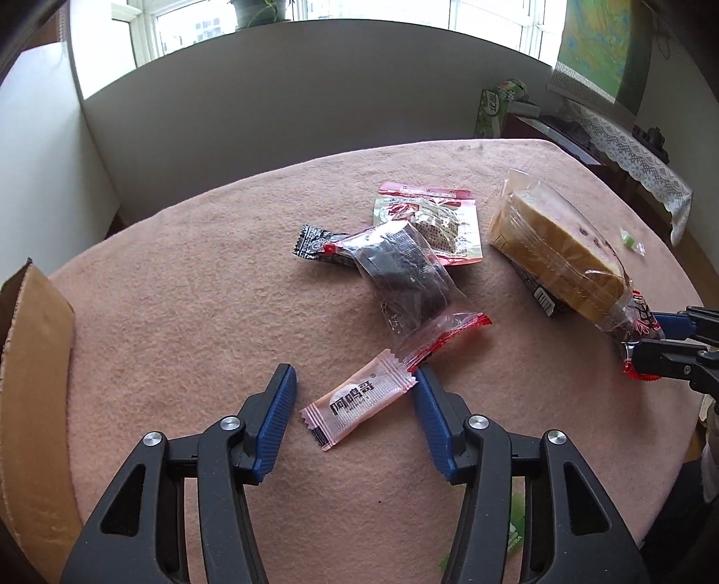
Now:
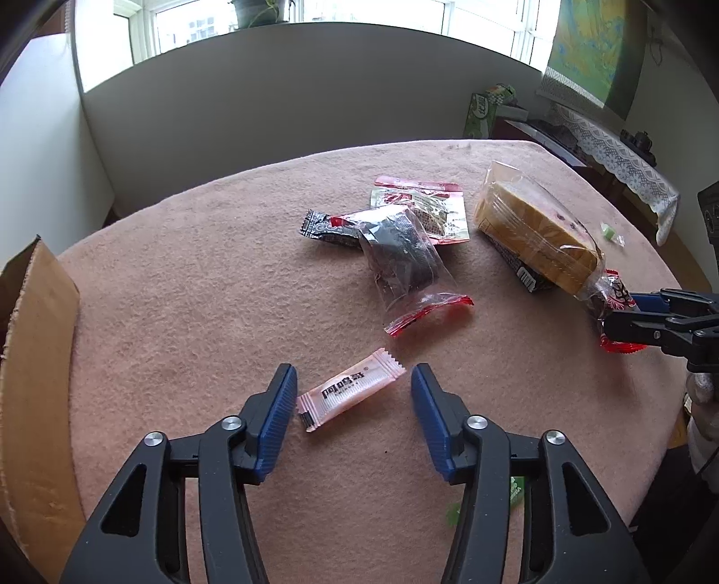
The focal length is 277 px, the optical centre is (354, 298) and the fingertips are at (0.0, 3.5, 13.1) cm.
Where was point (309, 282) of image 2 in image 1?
[304, 309]
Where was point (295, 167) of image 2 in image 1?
[293, 174]
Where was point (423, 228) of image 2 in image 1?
[429, 247]
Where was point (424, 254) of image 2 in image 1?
[434, 278]
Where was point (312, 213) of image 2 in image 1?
[308, 229]
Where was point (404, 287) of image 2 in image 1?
[415, 318]
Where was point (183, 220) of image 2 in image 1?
[176, 236]
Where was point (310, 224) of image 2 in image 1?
[305, 242]
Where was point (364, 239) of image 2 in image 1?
[362, 268]
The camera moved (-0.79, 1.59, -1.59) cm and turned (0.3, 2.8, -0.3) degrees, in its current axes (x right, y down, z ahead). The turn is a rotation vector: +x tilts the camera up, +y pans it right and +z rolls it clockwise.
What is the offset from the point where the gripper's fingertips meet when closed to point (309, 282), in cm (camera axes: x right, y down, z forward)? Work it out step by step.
Match in image 1: (304, 309)
Lens distortion: small
Without the rotation = (304, 309) rotated by (-0.3, -2.8, 0.3) degrees = (290, 310)
Parallax in y = 310 - 282 = 28 px
Pixels from centre = 310 - 298 = 12 px
Depth = (focal length * move down - pixels from centre * move ahead) / parallax = (277 * 1.59 - 12 * (-1.59)) / 28 = (440.43 - (-19.08)) / 28 = 459.51 / 28 = 16.4 cm
Right of the camera = (x - centre x) * depth / focal length = (309 - 354) * 16.4 / 277 = -2.7 cm
Down from the camera = (y - centre y) * depth / focal length = (282 - 298) * 16.4 / 277 = -0.9 cm
Offset = (right, down, depth) - fingertips = (-2.7, -0.9, 16.4) - (0.0, 3.5, 13.1) = (-2.7, -4.4, 3.3) cm
Would closing now pinch that exact spot? no
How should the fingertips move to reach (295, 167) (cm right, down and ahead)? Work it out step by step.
Match in image 1: (293, 174)
Lens distortion: too large to triangulate
Depth by eye ≈ 24.5 cm
Right of the camera ≈ -5.8 cm
Down from the camera ≈ -12.8 cm
Offset = (right, down, depth) - fingertips = (-5.8, -12.8, 24.5) - (0.0, 3.5, 13.1) = (-5.8, -16.3, 11.4) cm
Would closing now pinch that exact spot? no
